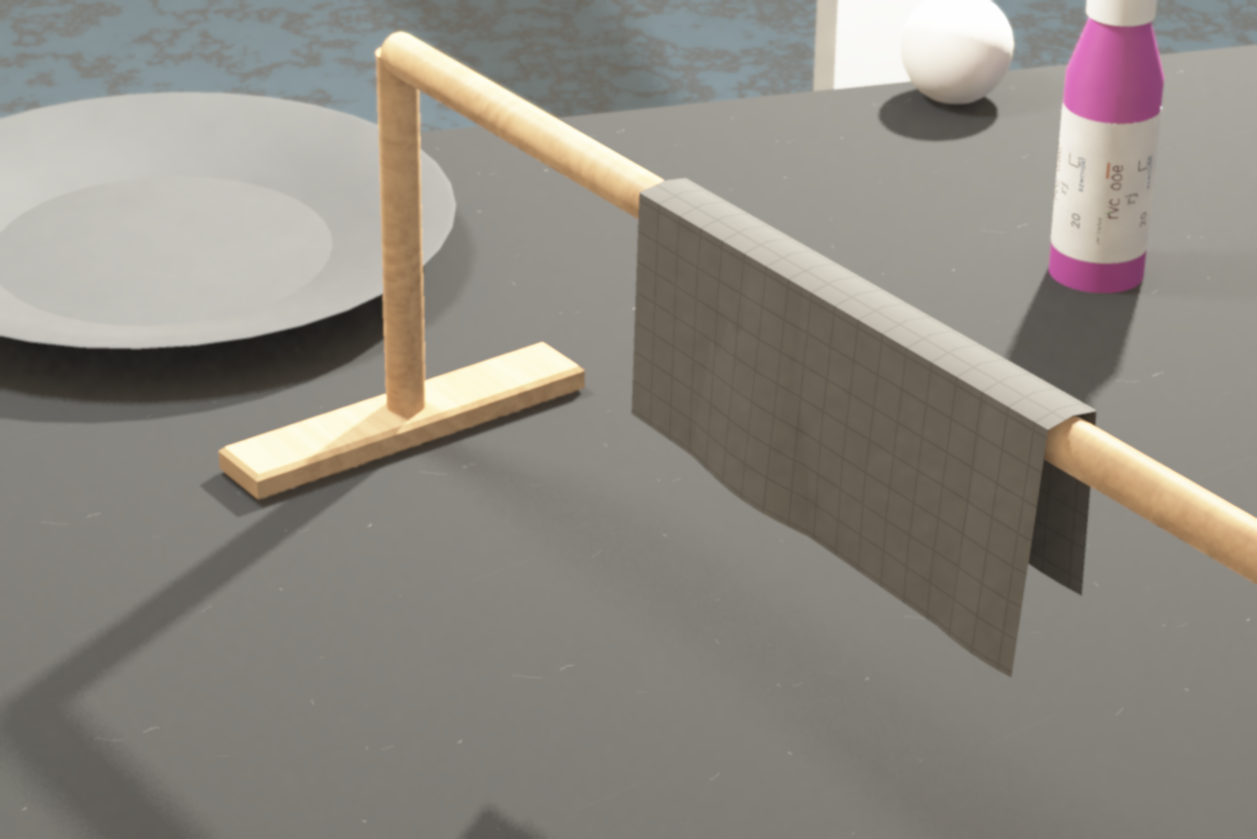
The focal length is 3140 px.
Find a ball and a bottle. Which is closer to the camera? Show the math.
Ball: at (956, 49), depth ~ 156.6 cm
Bottle: at (1108, 149), depth ~ 138.4 cm
Compare the depths: 138.4 < 156.6
Closer to the camera: bottle
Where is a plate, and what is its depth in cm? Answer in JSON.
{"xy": [191, 218], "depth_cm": 146.5}
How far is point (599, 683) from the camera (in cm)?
113.9
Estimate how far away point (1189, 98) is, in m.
1.612
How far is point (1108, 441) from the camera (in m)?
0.941
